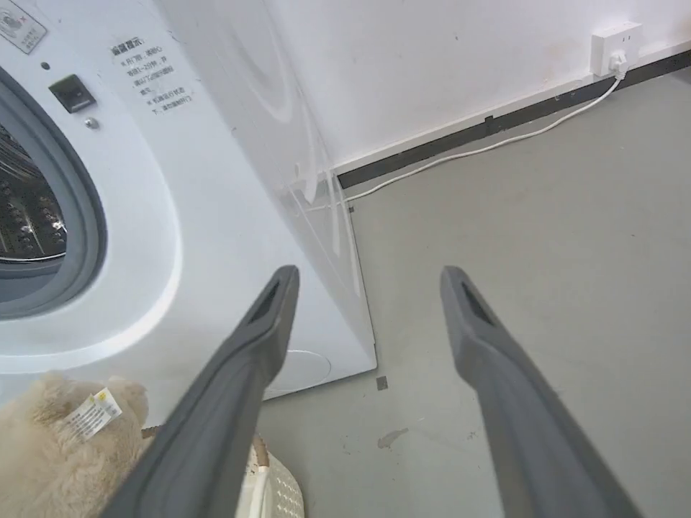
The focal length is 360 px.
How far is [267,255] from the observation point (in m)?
0.348

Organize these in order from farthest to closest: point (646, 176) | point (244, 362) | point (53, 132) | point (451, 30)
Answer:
point (451, 30) > point (646, 176) > point (53, 132) > point (244, 362)

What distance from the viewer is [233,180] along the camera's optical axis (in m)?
0.288

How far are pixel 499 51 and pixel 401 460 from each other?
809mm

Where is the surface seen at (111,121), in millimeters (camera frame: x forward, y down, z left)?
(267, -104, 177)

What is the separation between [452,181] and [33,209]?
765mm

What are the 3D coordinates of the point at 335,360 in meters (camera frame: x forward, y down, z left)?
(0.498, 0.143, 0.014)

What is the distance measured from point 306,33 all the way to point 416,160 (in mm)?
384

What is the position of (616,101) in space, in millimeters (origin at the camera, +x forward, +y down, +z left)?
(788, -374, -643)

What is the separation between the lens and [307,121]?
0.669m

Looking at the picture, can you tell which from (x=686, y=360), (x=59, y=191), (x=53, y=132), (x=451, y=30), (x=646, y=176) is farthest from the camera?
(x=451, y=30)

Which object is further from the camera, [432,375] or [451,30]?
[451,30]

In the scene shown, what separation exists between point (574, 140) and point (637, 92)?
0.234 meters

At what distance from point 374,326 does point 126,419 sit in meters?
0.400

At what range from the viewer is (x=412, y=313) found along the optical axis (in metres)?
0.610

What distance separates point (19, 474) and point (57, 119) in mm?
264

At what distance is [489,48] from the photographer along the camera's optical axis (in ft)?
2.390

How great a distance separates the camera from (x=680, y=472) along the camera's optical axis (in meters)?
0.347

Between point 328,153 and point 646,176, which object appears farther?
point 328,153

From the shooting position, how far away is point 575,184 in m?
0.670

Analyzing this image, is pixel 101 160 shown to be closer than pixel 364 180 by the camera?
Yes

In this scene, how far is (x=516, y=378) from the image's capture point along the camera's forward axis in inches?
2.83

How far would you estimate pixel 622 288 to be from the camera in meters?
0.505
